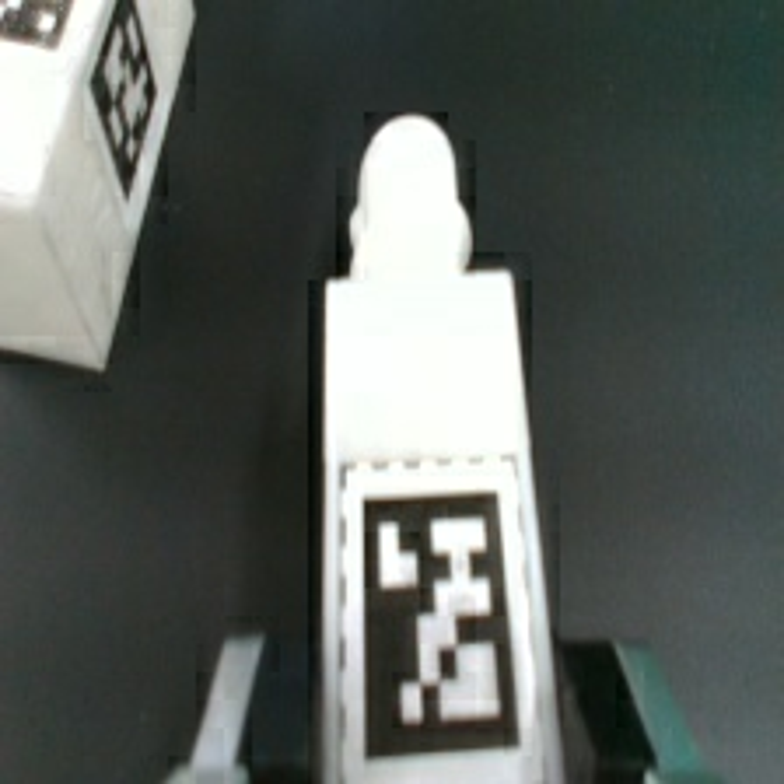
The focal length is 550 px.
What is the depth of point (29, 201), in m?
0.09
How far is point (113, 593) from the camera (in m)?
0.10
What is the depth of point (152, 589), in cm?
10.4
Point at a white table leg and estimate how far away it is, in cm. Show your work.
Pixel: (428, 456)
Edges: (323, 451), (530, 451)
Size in the image = 530 - 323 = 207 px
True size ≈ 3.1 cm
Depth = focal length × true size / size in the image = 550 × 3.1 / 207 = 8.2 cm
